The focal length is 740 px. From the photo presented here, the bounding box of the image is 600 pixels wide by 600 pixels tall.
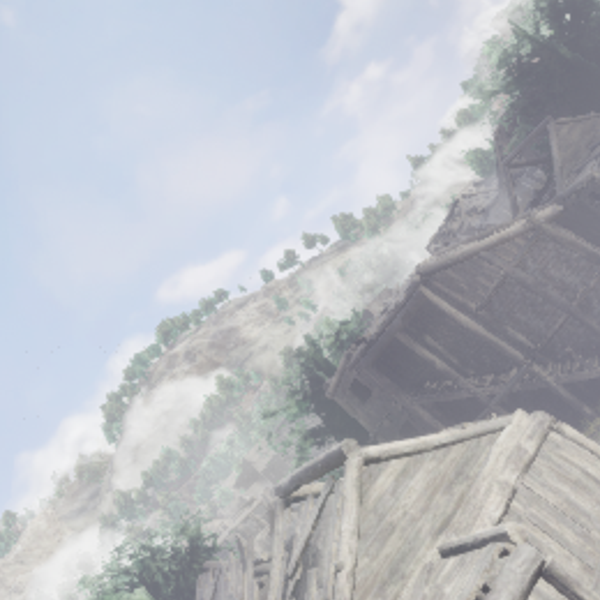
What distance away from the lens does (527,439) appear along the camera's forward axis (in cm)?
1990

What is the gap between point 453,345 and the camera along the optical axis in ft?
120

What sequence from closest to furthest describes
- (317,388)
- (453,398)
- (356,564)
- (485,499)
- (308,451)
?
(356,564)
(485,499)
(453,398)
(308,451)
(317,388)

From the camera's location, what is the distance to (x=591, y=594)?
1570cm

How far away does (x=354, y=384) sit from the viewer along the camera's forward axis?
3911 centimetres

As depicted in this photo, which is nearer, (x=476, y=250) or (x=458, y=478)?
(x=458, y=478)

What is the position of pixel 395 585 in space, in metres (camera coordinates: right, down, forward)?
(1.81, 5.79, 17.12)

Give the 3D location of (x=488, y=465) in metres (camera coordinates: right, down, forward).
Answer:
(4.23, 3.70, 19.28)

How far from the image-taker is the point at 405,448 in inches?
729

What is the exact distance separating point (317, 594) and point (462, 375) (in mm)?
21010

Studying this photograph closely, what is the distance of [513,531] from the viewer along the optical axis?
1596 cm

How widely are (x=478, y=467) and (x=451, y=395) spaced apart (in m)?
15.6

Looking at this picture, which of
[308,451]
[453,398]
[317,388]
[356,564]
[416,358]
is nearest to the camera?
[356,564]

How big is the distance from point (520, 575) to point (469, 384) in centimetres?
1915

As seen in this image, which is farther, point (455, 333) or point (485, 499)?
point (455, 333)

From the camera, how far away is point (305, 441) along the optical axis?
4314cm

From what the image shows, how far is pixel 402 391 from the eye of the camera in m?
35.5

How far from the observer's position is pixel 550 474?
64.3 ft

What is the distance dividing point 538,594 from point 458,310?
19.4 m

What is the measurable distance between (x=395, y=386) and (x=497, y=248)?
7.74m

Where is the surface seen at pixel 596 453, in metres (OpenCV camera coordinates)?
(6.97, 3.50, 20.25)

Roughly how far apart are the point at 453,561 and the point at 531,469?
371 cm

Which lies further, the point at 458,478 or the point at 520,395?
the point at 520,395
